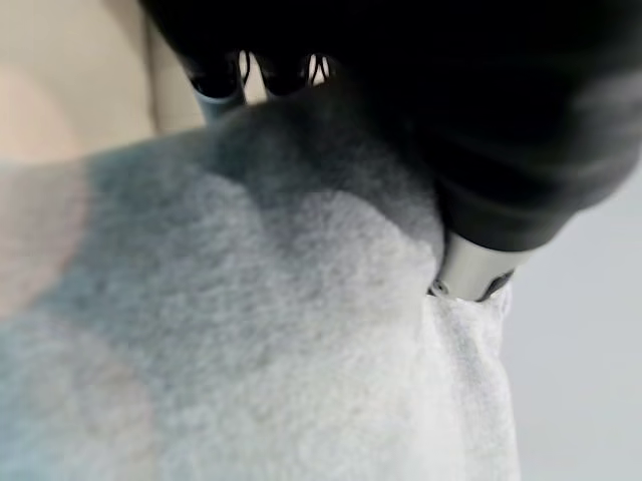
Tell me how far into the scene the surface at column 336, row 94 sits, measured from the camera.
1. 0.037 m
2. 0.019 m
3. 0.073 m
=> 3
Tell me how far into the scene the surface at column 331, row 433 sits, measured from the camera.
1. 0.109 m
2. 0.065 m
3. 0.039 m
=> 2
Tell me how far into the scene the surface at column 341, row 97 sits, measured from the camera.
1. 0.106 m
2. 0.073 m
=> 2
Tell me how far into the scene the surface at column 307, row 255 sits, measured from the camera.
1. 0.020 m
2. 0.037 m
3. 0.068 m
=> 3
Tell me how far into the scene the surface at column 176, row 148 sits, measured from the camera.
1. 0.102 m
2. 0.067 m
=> 2
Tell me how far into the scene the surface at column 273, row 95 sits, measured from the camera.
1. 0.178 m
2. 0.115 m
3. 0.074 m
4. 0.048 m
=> 2
